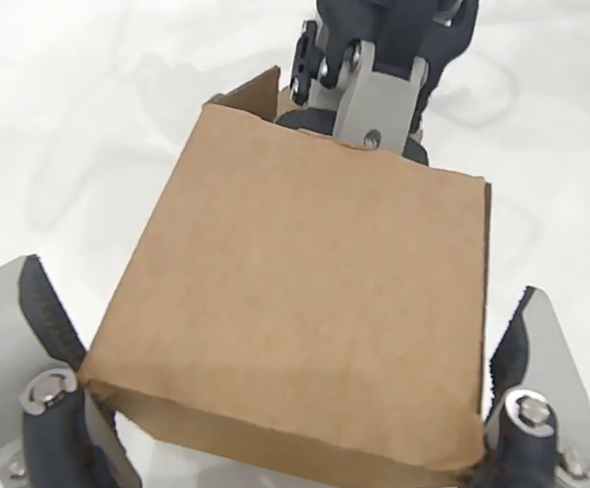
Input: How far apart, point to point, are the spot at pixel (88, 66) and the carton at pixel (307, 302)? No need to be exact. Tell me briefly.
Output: Straight line: 21 cm.
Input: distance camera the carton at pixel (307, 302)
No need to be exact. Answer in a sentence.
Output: I'd say 9 cm.
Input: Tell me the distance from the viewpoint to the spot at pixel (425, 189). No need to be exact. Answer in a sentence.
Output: The camera is 11 cm from the spot at pixel (425, 189).
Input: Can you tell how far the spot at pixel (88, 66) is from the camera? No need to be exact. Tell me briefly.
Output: 24 cm.
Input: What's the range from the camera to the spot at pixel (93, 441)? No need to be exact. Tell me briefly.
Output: Around 7 cm.
